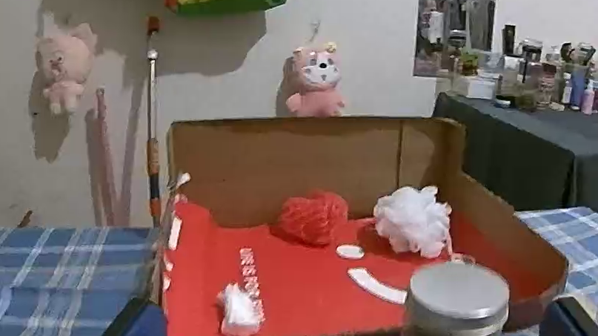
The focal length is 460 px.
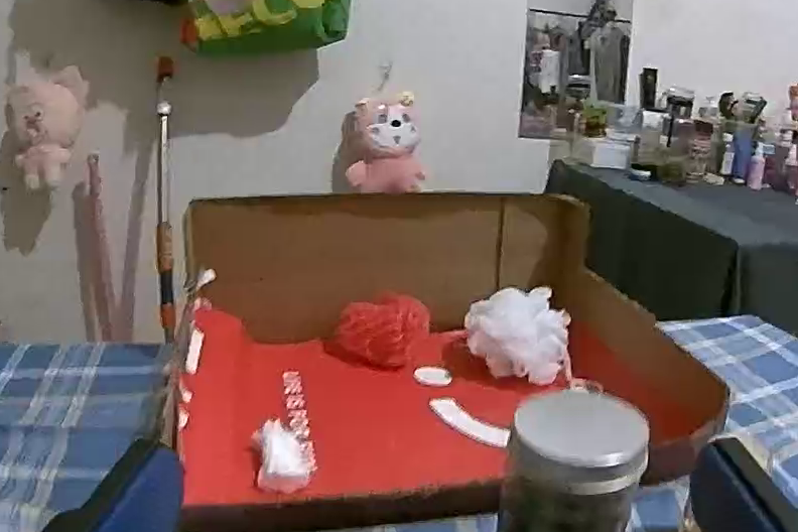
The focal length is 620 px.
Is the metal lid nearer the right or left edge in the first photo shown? Right
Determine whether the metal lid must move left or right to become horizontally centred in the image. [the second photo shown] Left
